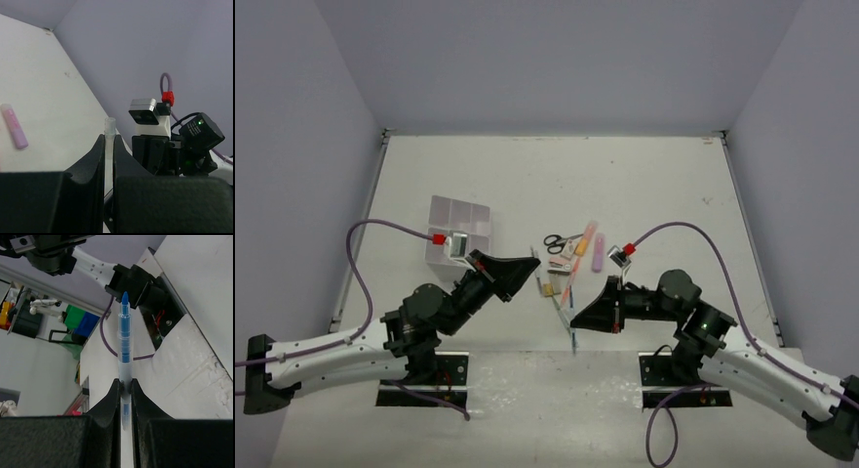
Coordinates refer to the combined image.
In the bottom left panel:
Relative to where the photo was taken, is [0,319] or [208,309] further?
[0,319]

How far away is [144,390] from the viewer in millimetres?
466

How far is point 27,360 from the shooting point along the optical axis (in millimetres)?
2714

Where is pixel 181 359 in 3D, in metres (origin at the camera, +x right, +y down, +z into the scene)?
(0.133, 0.015, 0.383)

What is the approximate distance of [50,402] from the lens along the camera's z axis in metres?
2.50

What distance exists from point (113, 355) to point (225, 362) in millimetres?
419

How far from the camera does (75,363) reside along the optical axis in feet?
9.83

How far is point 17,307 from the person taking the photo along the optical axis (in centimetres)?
88.1

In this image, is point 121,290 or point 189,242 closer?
point 121,290

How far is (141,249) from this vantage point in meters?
0.67

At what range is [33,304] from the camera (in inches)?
56.09

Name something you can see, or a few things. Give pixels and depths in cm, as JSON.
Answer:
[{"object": "blue pen", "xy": [124, 344], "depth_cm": 11.7}]

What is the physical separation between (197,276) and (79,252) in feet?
0.92

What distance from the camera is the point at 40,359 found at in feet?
9.17

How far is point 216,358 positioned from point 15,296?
3.64 meters

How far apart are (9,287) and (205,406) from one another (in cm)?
395.2

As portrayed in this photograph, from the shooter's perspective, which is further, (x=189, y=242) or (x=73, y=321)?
(x=73, y=321)

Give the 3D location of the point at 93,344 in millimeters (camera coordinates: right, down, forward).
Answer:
(-105, -30, 889)
